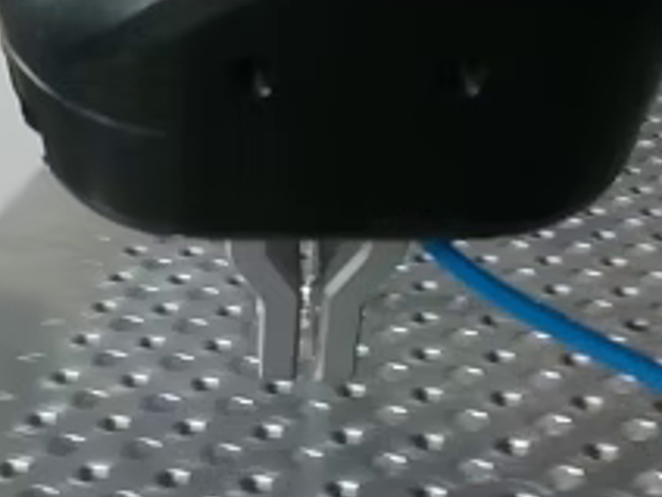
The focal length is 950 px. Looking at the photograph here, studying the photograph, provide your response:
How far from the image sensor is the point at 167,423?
239 mm

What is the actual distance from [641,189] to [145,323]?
0.199 meters

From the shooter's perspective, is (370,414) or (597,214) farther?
(597,214)

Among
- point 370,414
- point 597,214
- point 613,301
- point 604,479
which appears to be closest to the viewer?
point 604,479

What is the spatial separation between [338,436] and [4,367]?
99 millimetres

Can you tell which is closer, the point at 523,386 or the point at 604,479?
the point at 604,479

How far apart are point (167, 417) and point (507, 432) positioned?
86 millimetres

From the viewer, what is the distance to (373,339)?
277 millimetres

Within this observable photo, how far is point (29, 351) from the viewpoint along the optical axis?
270 millimetres

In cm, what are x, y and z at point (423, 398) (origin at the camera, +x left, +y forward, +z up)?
(-2.5, 25.5, -4.0)

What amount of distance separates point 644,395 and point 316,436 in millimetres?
86

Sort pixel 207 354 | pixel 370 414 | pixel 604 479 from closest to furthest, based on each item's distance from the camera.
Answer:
1. pixel 604 479
2. pixel 370 414
3. pixel 207 354

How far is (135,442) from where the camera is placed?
0.762ft

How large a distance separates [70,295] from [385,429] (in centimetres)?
12.0

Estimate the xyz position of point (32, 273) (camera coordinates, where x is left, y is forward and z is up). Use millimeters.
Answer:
(101, 314, -8)

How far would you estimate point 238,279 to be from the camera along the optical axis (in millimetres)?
312

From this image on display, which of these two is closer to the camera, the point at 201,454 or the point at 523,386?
the point at 201,454

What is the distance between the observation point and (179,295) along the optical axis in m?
0.300

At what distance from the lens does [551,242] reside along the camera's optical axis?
13.11 inches

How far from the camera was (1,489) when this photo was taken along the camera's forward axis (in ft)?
0.706

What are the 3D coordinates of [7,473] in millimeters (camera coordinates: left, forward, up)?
(78, 222, -55)

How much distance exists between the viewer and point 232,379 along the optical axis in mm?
258

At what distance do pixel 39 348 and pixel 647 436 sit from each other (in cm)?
16.7
